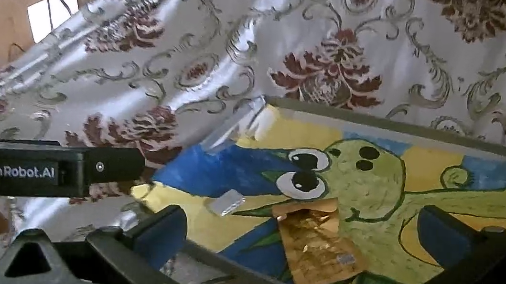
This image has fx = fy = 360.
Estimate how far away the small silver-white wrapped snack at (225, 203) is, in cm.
38.1
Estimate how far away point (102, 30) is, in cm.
52.5
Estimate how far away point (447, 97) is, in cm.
50.1
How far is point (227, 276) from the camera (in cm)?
28.4
